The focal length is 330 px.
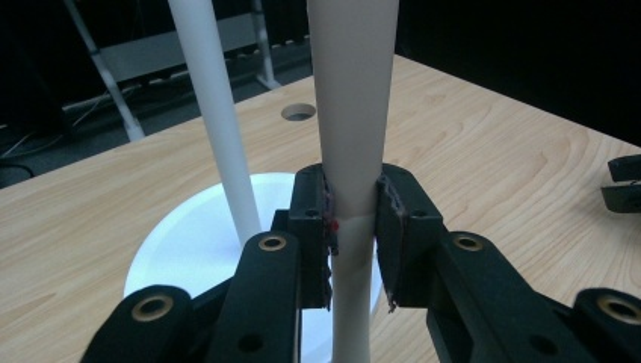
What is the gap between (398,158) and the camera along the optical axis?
37.5 centimetres

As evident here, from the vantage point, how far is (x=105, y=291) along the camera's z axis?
26.8 cm

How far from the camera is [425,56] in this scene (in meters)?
1.472

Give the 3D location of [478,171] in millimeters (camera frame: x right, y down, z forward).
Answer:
(172, -10, 352)

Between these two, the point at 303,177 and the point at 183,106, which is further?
the point at 183,106

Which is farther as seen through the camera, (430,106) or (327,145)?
(430,106)

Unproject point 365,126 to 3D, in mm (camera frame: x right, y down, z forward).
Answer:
(11, -14, 82)

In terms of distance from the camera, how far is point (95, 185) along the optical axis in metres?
0.365

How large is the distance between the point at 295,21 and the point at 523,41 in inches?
58.86

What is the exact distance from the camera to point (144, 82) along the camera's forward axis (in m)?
1.757

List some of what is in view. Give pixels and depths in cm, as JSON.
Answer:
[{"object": "pale utensil handle", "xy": [353, 152], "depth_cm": 8.5}]

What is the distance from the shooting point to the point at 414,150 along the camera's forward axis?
1.263ft

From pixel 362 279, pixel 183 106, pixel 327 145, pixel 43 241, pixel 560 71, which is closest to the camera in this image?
pixel 327 145

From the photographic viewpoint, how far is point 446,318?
75 mm

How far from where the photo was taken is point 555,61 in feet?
3.419

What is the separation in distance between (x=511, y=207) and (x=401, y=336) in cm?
17.2

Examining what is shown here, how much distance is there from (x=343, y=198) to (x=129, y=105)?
1.904m

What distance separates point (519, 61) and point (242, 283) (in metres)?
1.373
